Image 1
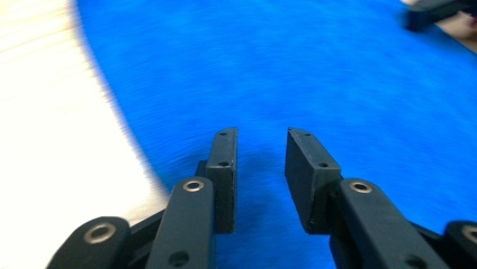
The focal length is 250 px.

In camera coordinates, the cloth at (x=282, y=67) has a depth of 0.183 m.
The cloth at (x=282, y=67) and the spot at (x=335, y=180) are 0.126 m apart.
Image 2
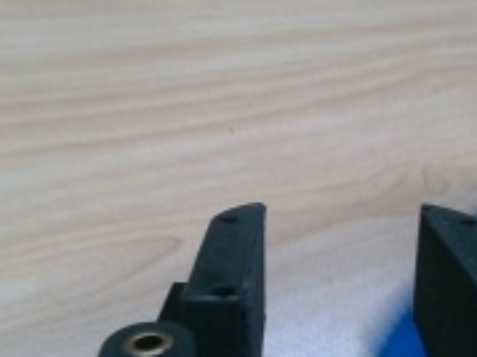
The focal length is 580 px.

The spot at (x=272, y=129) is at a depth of 0.233 m.
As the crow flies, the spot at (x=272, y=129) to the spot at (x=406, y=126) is 0.060 m.
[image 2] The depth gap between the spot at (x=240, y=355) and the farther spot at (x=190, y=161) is 0.140 m.
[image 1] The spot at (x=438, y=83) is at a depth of 0.194 m.
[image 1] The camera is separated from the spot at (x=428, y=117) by 0.178 m.
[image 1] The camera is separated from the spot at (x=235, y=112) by 0.154 m.
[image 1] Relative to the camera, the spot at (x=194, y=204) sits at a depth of 0.062 m.
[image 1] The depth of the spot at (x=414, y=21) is 0.213 m.
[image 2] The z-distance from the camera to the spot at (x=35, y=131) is 0.214 m.
